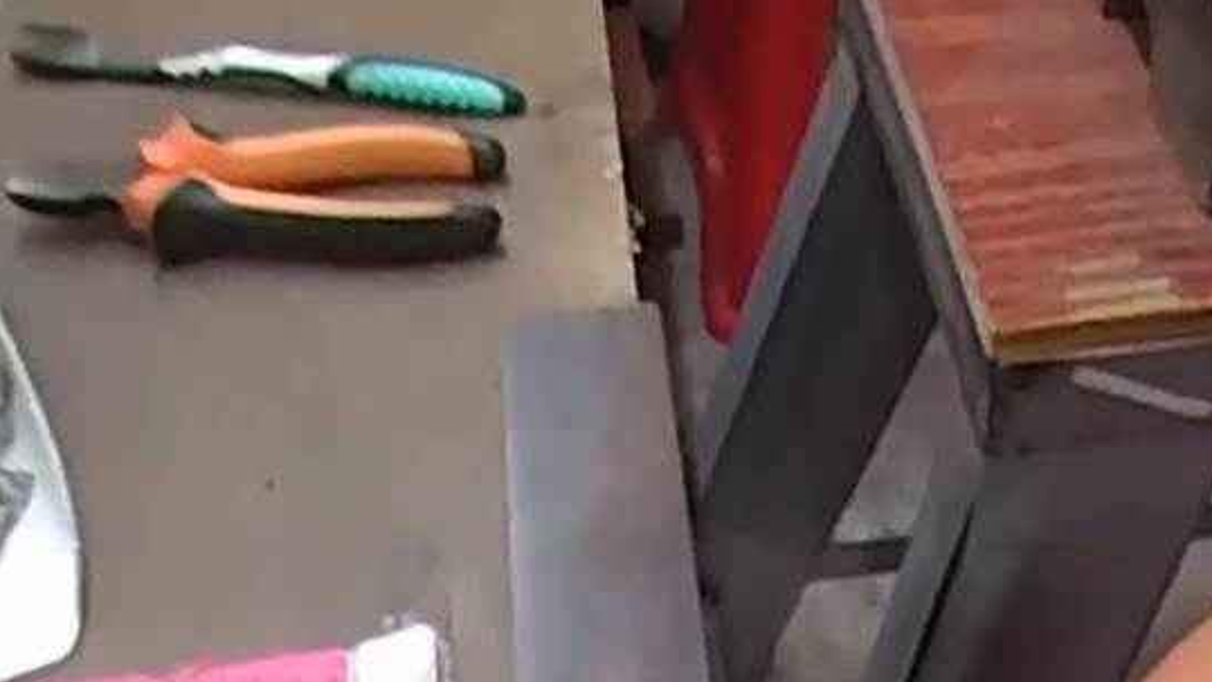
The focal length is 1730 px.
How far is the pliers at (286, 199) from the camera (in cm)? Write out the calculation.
Edge pixels: (9, 180), (503, 177)
Real span parallel to the image plane: about 16.2 cm
Span in pixels = sqrt((503 - 9)^2 + (180 - 177)^2) = 494 px
Distance = focal length * real span / span in pixels = 1730 * 16.2 / 494 = 56.7 cm
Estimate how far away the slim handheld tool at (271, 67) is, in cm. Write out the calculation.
Edge pixels: (12, 46), (525, 97)
Real span parallel to the image plane: about 18.5 cm
Span in pixels = sqrt((525 - 12)^2 + (97 - 46)^2) = 516 px
Distance = focal length * real span / span in pixels = 1730 * 18.5 / 516 = 62.0 cm
